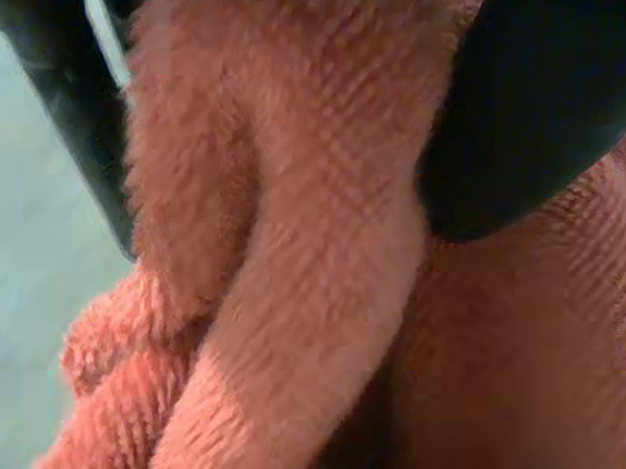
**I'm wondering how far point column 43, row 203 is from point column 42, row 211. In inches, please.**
Approximately 0.3 in.

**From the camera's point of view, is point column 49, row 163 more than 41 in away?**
nope

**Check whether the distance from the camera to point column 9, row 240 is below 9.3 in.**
nope

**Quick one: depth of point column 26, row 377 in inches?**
22.2 in, roughly.

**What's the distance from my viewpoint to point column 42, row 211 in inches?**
Somewhere near 21.9 in.

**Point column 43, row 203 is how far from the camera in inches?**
I'd estimate 21.9 in.

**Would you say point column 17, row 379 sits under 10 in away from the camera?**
nope

